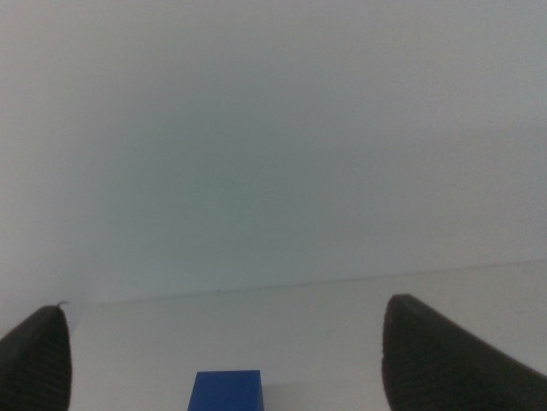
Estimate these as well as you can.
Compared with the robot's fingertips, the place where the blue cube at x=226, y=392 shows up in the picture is lower.
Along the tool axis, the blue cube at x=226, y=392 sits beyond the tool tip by 21 cm.
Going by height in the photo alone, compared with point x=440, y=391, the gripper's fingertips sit higher.
